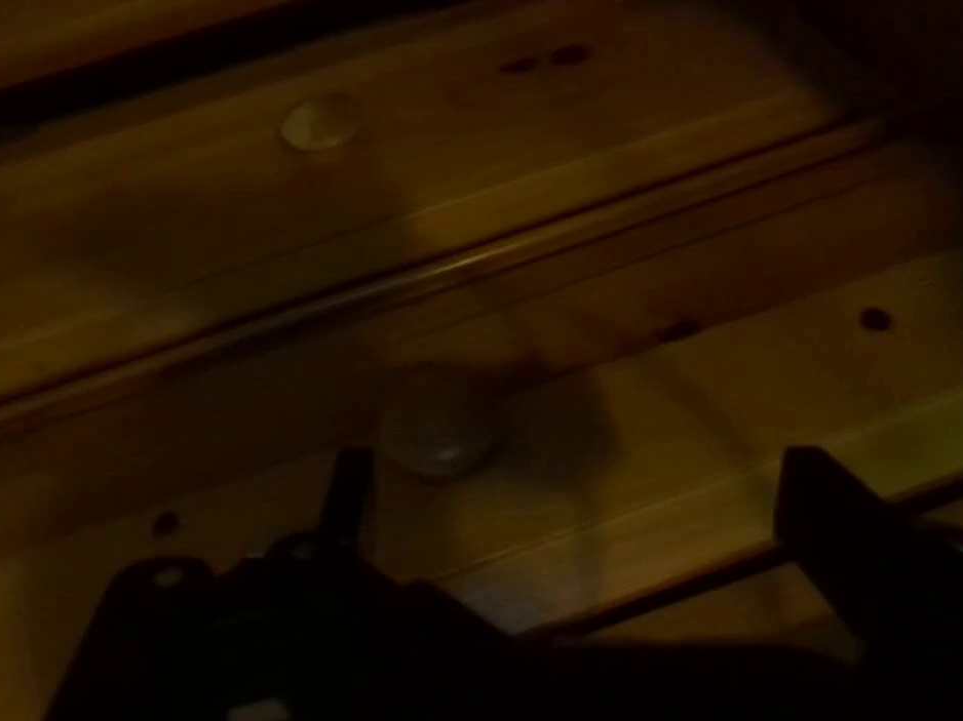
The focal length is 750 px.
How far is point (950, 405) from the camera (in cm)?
26.5
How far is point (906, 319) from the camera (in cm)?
28.8
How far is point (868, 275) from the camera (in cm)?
30.4
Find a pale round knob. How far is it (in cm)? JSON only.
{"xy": [322, 124], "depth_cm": 41.0}
